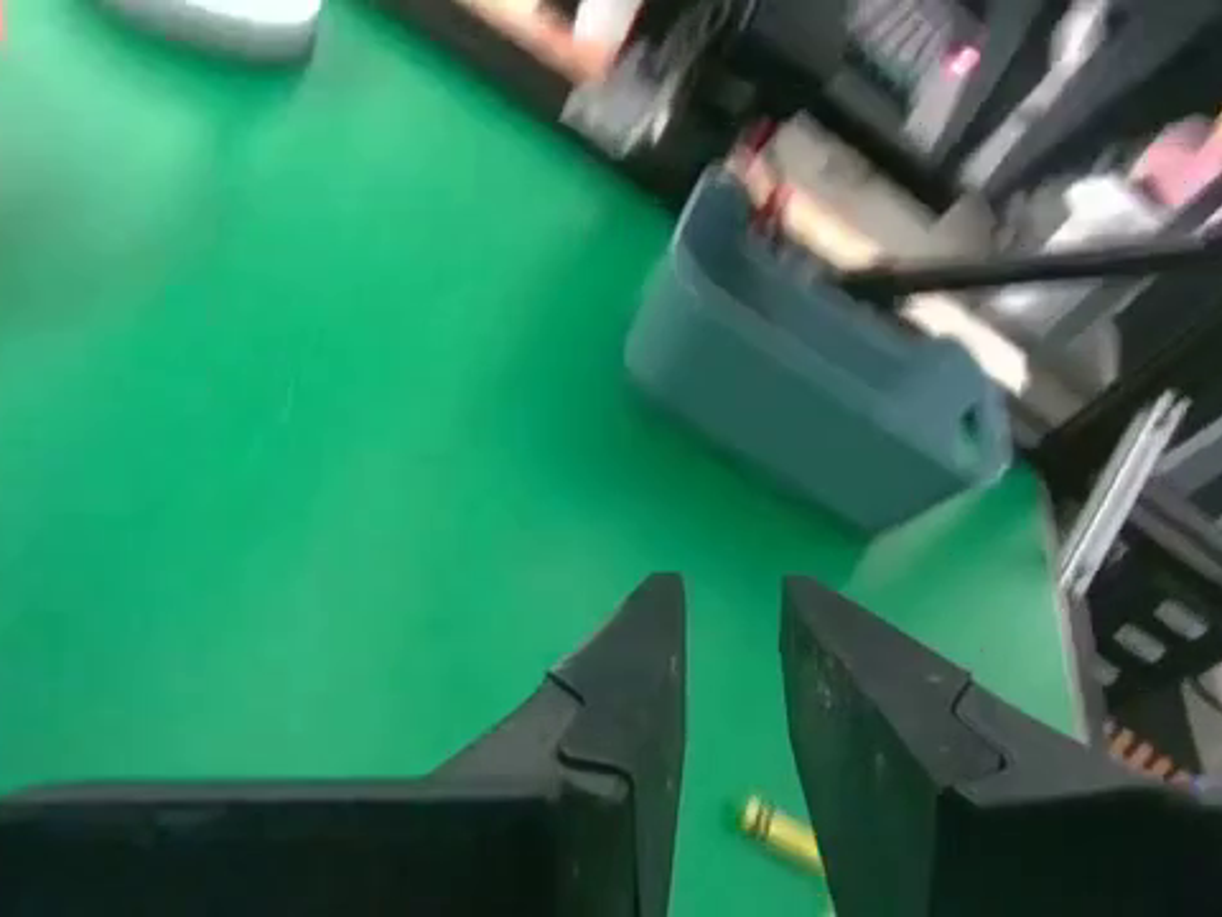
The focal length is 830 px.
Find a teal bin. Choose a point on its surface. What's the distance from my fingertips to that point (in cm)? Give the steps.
Where the fingertips would meet: at (738, 610), depth ~ 11.0 cm
Teal bin: at (843, 398), depth ~ 38.2 cm
Forward = object depth - fingertip depth = 38.2 - 11.0 = 27.2 cm
Right of the fingertips ~ 7.4 cm
Down from the fingertips ~ -5.0 cm
Total distance = sqrt(forward**2 + right**2 + down**2) = sqrt(27.2**2 + 7.4**2 + (-5.0)**2) = 28.6 cm
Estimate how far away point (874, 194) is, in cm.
84.9
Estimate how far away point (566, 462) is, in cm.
37.0
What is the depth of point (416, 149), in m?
0.458
